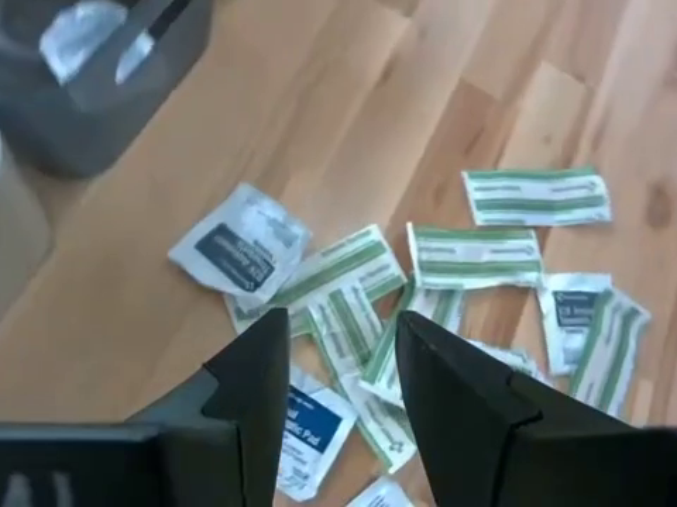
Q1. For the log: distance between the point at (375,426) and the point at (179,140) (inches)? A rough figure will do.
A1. About 7 inches

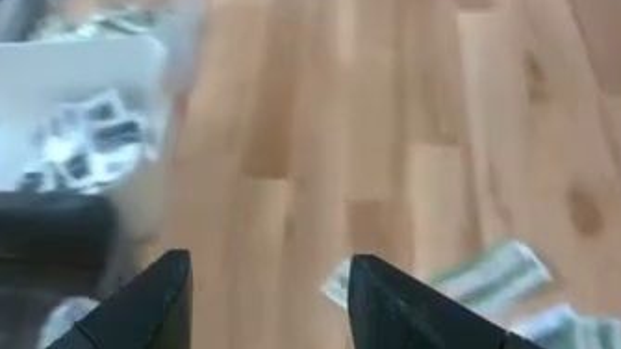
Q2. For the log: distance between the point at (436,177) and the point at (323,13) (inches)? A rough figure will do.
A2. About 8 inches

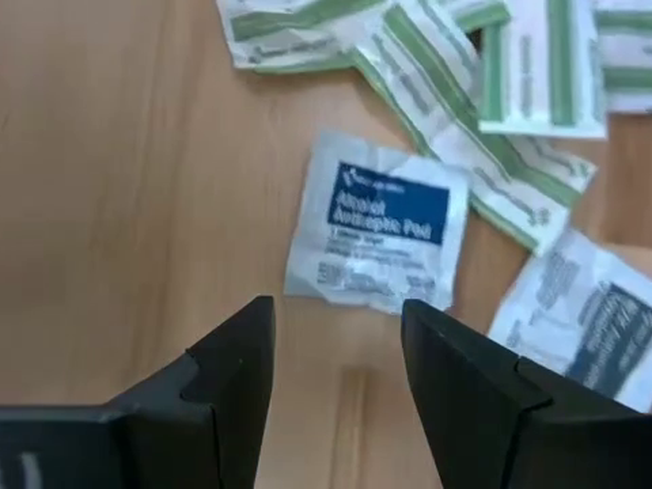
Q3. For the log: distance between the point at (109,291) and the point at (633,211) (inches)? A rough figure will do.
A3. About 6 inches

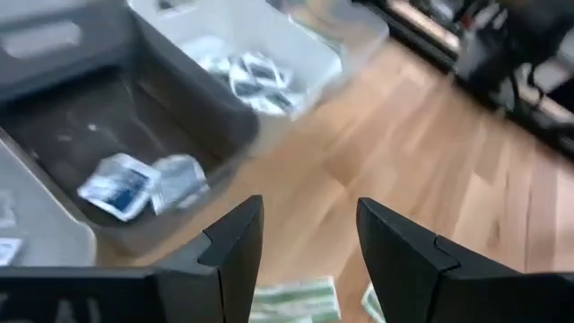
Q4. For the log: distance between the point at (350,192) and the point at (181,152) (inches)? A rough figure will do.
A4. About 7 inches

